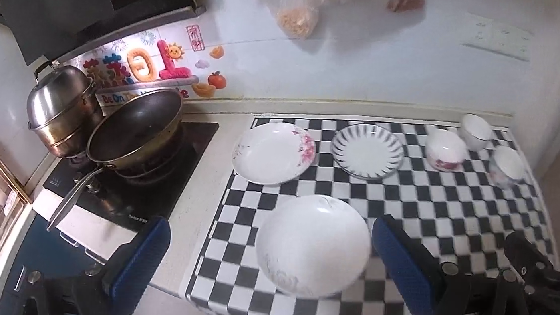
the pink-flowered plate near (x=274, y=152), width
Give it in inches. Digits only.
8.8

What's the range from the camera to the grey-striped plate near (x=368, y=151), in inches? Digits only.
24.2

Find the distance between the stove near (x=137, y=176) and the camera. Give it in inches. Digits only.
23.2

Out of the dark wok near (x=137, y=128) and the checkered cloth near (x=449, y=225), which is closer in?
checkered cloth

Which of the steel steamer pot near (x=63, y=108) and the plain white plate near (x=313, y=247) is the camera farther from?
steel steamer pot

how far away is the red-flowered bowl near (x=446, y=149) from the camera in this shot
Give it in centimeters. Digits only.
55.4

